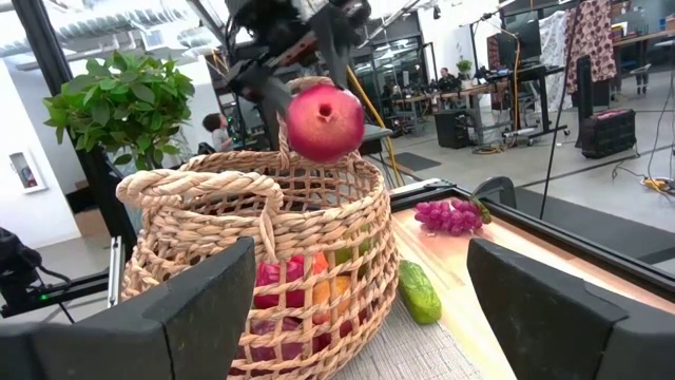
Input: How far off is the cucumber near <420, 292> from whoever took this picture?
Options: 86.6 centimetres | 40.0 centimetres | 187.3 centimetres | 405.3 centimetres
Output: 40.0 centimetres
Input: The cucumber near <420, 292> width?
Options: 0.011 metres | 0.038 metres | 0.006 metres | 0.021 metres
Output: 0.038 metres
